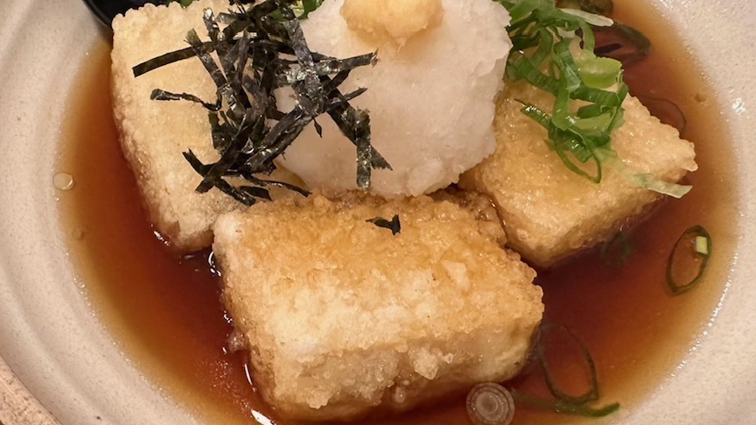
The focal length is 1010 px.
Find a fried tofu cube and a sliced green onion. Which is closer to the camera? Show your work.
Fried tofu cube: at (373, 300), depth ≈ 16.7 cm
Sliced green onion: at (689, 259), depth ≈ 19.2 cm
Depths: 16.7 < 19.2
Answer: fried tofu cube
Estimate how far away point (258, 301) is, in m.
0.17
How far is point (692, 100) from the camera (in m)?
0.21
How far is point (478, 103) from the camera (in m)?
0.17
